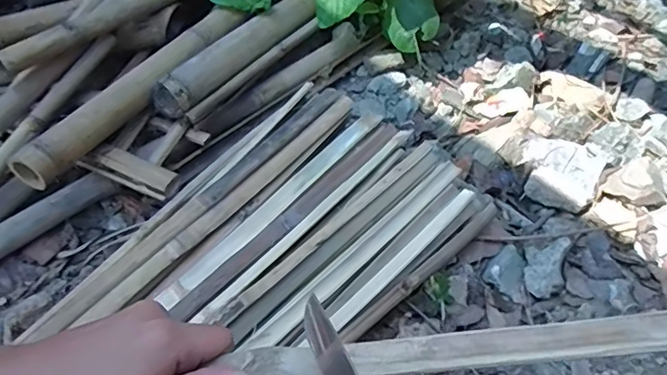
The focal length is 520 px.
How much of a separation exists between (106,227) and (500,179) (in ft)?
2.499

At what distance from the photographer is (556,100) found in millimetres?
1170

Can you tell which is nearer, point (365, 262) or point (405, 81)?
point (365, 262)

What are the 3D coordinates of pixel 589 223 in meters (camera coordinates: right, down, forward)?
(0.465, 0.065, 0.950)

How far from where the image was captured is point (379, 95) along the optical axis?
1188mm

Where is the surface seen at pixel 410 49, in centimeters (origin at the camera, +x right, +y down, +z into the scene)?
(16.9, -30.4, 114.9)

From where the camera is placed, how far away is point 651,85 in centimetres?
117.9

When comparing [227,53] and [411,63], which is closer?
[227,53]

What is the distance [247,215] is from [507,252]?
45.6 cm

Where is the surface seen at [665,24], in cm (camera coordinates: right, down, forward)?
(84.9, -41.6, 133.7)

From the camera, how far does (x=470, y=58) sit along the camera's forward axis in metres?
1.287

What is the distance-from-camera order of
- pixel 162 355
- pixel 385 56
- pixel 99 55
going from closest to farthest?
pixel 162 355 → pixel 99 55 → pixel 385 56

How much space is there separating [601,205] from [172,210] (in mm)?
768

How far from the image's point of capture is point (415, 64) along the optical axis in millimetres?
1220

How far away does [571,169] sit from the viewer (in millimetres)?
1024

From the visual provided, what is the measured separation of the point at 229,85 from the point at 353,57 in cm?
33.2

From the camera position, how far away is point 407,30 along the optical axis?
1135mm

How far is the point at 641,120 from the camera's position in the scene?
43.83 inches

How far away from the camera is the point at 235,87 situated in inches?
41.26

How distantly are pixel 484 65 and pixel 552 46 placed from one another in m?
0.176

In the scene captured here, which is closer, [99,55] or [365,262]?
[365,262]

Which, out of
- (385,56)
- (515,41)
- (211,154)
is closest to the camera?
(211,154)

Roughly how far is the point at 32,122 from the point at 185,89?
288mm
